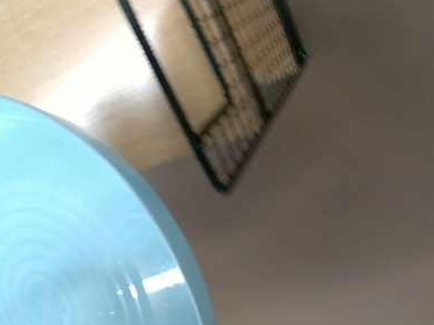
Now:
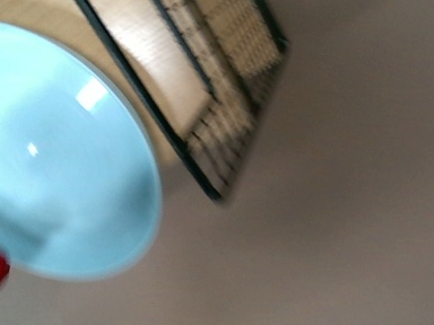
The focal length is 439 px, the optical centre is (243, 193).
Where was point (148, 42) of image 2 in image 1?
[176, 45]
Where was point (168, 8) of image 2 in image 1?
[199, 18]
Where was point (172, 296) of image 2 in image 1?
hidden
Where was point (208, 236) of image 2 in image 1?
[213, 231]
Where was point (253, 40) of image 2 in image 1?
[273, 52]
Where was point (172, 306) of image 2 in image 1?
hidden
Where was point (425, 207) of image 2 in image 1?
[421, 225]
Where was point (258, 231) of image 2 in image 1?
[260, 232]
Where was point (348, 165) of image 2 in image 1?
[352, 178]
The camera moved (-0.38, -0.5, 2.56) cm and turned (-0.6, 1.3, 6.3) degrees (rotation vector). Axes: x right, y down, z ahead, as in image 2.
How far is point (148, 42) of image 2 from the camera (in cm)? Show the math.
Same point in image 1: (176, 45)
Lens distortion: small
Without the rotation = (176, 45) rotated by (0.6, -1.3, -6.3) degrees = (149, 48)
Disparity in y = 48 - 42 = 6 px, too small to triangulate
Depth by eye: about 24.3 cm
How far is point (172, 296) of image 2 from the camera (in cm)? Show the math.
Same point in image 1: hidden, so can't triangulate
Depth by eye: about 60.2 cm
